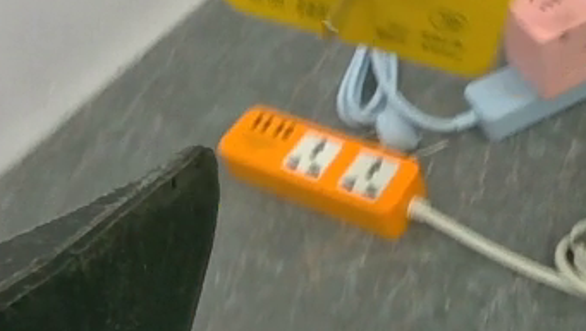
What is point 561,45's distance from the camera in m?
0.486

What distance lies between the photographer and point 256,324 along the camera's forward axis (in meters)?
0.506

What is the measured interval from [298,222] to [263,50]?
0.690 feet

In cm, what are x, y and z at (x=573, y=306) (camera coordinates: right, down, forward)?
(17.0, 8.7, 44.3)

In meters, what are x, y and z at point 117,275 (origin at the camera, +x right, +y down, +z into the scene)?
(-0.023, 0.014, 0.110)

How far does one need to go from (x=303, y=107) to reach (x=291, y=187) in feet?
0.343

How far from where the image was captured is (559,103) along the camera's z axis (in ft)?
1.763

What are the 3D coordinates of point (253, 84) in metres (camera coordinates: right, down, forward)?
(-0.032, -0.072, 0.673)

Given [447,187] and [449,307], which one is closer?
[449,307]

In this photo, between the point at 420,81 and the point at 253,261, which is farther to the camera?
the point at 420,81

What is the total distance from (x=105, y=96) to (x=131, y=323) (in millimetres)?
626

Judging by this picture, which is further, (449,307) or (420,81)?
(420,81)

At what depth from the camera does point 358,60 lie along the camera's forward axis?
2.038ft

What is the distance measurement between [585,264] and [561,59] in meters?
0.148

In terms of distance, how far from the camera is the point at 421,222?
0.519 m

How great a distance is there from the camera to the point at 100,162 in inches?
25.87

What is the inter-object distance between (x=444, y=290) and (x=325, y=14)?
36.8cm

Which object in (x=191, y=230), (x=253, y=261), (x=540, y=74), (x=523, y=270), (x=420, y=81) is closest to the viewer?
(x=191, y=230)

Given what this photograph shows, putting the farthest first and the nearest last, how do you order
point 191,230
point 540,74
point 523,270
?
point 540,74, point 523,270, point 191,230

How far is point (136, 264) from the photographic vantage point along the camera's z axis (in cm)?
11.6

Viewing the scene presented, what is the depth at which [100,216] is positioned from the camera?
112mm

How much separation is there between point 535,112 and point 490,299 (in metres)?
0.153

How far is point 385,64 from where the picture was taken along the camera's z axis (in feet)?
1.943
